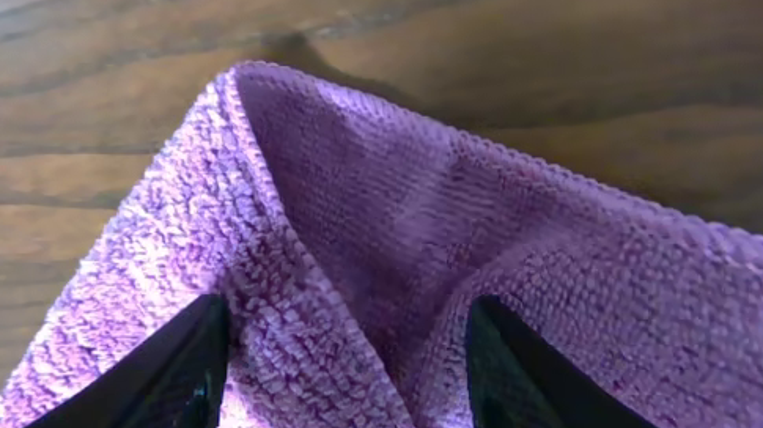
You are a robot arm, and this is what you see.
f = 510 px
[request] how far from the purple cloth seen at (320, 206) are the gripper tips right now
[inches] No need to be exact.
[reply] 1 in
